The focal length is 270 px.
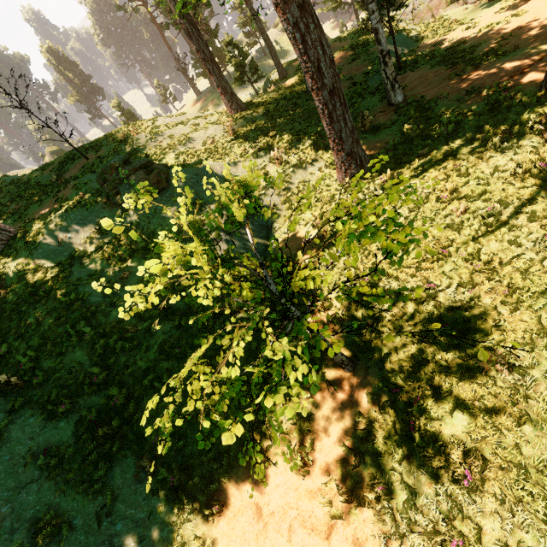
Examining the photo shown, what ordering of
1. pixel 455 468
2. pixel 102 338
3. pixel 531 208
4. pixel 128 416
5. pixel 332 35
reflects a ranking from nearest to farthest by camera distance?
1. pixel 455 468
2. pixel 531 208
3. pixel 128 416
4. pixel 102 338
5. pixel 332 35

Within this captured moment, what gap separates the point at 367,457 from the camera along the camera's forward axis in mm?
5250

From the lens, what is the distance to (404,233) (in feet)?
12.6

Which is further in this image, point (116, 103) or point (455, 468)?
point (116, 103)

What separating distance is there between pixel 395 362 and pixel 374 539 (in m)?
3.02

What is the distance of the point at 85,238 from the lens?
40.7ft

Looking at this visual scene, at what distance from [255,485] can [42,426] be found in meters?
6.37

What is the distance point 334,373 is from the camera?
6547 mm

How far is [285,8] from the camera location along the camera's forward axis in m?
6.94

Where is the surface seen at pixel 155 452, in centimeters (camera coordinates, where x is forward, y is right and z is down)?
(678, -293, 444)

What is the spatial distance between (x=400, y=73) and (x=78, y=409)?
2079 cm

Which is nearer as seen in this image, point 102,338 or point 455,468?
point 455,468

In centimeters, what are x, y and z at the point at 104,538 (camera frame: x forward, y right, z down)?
(571, -352, 552)

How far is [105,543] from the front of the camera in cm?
565

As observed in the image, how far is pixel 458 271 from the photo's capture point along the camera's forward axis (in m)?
6.52

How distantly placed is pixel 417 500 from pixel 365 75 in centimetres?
1920

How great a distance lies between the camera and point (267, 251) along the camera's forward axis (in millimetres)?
10773

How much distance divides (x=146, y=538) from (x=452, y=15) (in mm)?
31159

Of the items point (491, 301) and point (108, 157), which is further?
point (108, 157)

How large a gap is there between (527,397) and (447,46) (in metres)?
18.3

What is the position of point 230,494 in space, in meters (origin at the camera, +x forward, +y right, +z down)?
(5.91, -0.93, 4.77)

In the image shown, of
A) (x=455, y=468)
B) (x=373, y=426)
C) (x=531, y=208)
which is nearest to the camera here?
(x=455, y=468)

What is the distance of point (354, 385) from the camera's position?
6.17 meters
